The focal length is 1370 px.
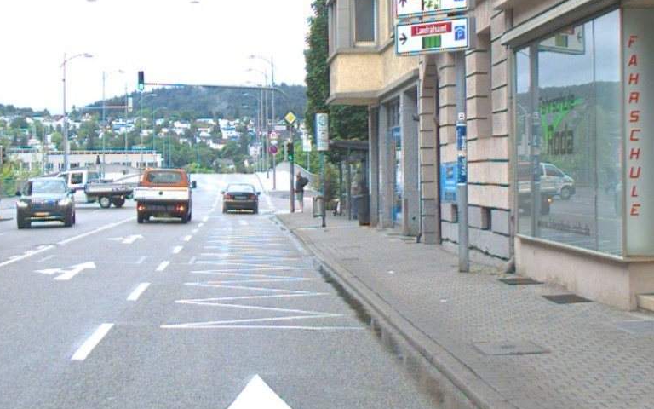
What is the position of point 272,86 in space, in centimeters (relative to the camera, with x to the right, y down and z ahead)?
(-256, -524, 6366)

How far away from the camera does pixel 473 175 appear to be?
946 inches

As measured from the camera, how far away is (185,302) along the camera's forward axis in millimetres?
18063

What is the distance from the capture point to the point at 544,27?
17383 millimetres

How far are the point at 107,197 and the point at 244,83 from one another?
13150 millimetres

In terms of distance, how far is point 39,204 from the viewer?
47.3m

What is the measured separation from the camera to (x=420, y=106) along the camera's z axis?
33883mm

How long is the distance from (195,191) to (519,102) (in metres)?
32.8

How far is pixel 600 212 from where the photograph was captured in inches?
617

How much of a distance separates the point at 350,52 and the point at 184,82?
25.4 meters

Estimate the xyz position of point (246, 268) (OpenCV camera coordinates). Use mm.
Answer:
(-1456, 1103, 24927)

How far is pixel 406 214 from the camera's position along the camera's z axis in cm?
3376

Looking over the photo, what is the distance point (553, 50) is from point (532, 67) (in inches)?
92.7

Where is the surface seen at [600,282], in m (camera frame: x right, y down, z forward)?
(3.15, 0.85, 15.96)

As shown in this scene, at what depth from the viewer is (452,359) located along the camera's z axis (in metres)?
12.0

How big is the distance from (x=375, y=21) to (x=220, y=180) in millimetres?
26103

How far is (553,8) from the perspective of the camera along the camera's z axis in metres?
18.0

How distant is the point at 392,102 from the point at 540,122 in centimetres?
1754
